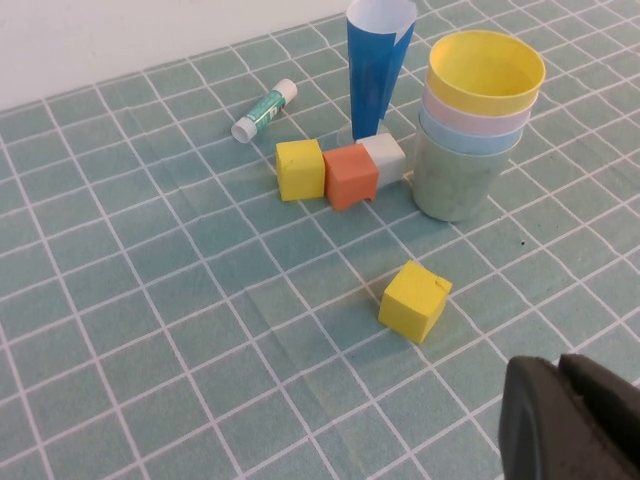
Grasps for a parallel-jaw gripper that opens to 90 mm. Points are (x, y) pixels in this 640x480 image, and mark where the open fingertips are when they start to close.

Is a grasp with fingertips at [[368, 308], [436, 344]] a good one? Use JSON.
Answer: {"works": true}

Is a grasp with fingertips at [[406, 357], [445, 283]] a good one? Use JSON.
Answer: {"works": true}

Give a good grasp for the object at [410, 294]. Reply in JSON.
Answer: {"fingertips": [[377, 290], [448, 331]]}

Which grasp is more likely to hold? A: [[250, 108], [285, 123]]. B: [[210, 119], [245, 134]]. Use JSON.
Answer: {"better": "A", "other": "finger_hits_object"}

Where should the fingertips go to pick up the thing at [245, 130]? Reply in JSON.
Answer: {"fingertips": [[235, 115], [298, 120]]}

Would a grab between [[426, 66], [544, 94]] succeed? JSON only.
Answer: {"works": true}

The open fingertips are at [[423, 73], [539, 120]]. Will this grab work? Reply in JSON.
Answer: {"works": true}

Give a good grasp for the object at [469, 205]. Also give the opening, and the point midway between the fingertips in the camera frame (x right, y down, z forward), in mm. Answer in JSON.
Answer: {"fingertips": [[414, 81], [542, 110]], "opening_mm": 90, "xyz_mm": [109, -106, 430]}

